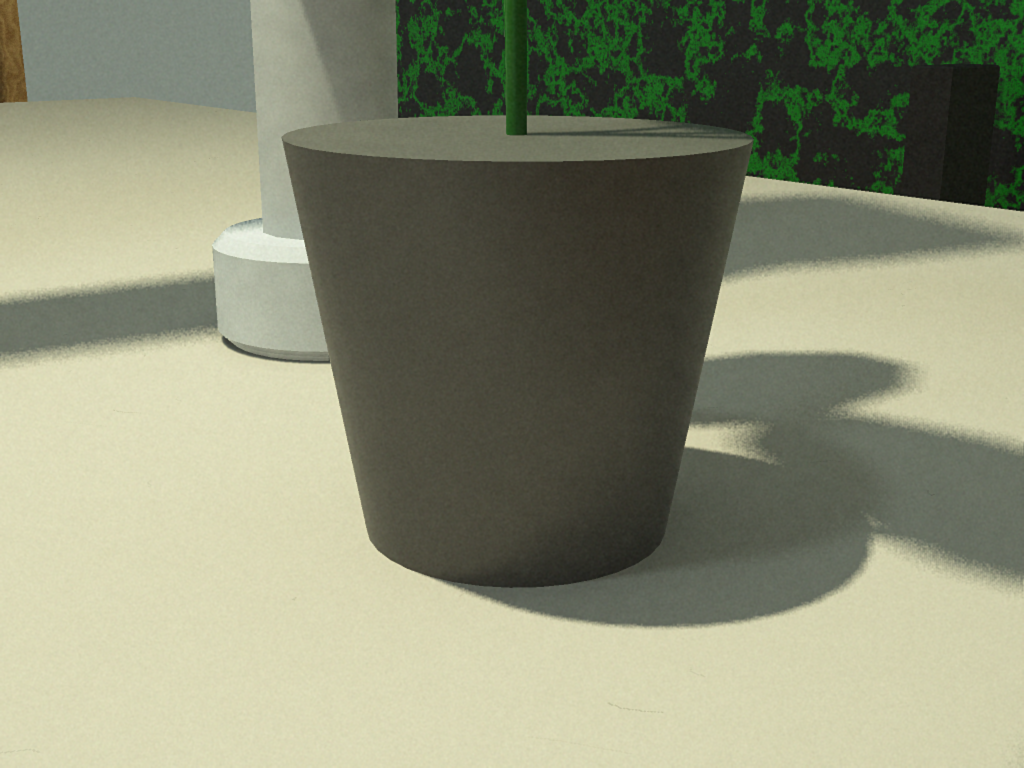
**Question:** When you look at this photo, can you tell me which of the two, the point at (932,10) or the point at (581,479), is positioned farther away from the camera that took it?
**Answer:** The point at (932,10)

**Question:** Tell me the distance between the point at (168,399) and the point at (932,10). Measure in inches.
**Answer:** 121.2 inches

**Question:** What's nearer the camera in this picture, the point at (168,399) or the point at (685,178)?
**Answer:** The point at (685,178)

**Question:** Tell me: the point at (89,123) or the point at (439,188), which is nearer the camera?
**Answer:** The point at (439,188)

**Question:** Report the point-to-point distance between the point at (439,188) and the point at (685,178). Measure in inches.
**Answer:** 1.6 inches

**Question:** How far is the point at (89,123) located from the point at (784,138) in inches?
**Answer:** 104.0 inches

